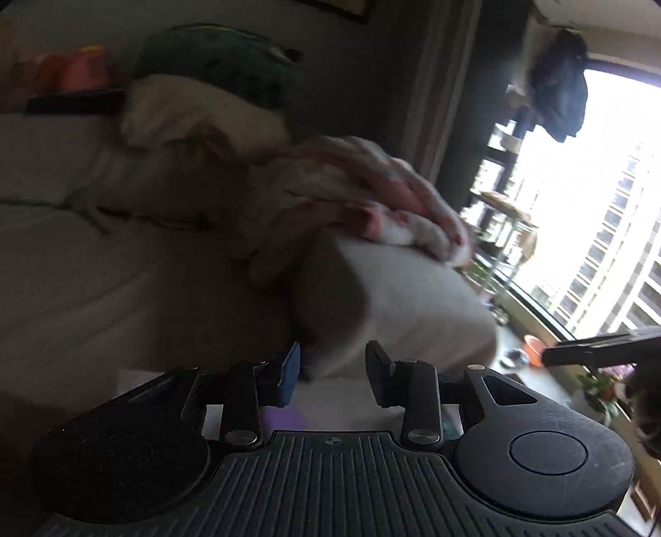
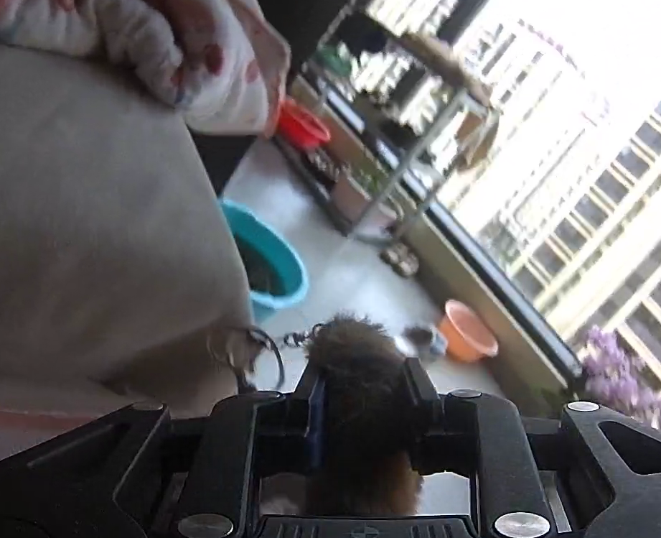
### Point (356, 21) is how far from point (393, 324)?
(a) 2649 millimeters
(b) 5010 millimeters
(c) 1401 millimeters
(c) 1401 millimeters

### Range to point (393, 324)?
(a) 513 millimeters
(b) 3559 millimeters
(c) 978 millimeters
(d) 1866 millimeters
(d) 1866 millimeters

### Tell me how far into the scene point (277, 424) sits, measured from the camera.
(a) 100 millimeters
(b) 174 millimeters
(a) 100 millimeters

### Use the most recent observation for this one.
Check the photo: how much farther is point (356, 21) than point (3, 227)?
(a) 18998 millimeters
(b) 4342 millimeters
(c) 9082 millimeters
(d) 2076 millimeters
(d) 2076 millimeters

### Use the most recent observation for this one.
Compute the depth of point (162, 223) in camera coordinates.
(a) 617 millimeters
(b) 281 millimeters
(b) 281 millimeters

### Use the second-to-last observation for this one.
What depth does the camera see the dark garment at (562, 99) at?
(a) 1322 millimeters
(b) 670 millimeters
(a) 1322 millimeters

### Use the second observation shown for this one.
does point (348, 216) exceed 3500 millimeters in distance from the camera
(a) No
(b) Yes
(a) No

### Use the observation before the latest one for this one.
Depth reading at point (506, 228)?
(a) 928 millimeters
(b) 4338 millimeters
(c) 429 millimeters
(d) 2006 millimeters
(d) 2006 millimeters

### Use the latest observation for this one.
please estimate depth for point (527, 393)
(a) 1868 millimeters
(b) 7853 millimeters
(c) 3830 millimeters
(a) 1868 millimeters

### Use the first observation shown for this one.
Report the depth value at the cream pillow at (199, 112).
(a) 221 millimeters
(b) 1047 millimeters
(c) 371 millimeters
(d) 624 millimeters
(d) 624 millimeters

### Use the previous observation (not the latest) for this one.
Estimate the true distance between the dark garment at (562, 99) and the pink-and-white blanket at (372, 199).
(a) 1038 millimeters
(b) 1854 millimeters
(b) 1854 millimeters

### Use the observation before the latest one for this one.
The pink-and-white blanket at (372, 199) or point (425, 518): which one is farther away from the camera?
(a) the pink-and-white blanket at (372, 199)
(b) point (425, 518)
(a) the pink-and-white blanket at (372, 199)

